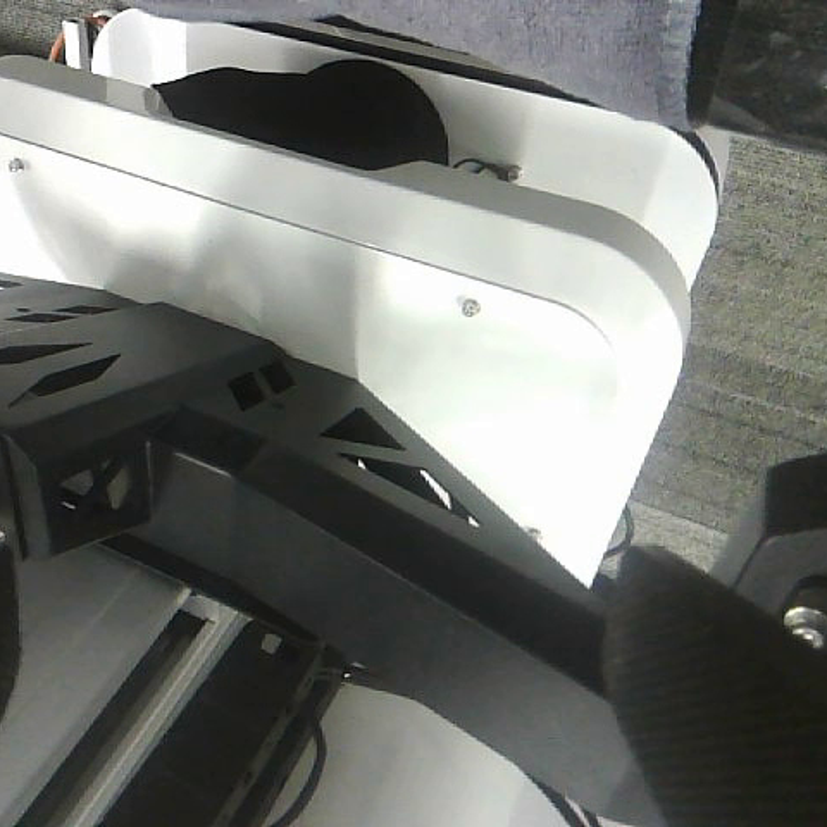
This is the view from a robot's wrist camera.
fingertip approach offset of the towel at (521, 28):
10 cm
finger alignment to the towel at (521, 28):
5 cm to the right, 8 cm up
